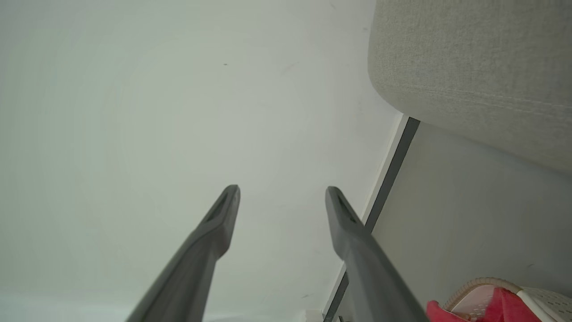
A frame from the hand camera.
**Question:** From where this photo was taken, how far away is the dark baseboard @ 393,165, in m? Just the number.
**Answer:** 0.731

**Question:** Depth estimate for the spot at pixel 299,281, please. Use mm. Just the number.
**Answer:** 951

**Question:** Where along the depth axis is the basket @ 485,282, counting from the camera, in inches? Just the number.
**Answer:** 12.5

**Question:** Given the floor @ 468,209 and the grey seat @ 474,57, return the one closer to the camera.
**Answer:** grey seat

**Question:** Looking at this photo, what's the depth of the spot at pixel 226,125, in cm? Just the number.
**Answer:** 62.9

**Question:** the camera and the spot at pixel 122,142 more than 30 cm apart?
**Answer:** Yes.

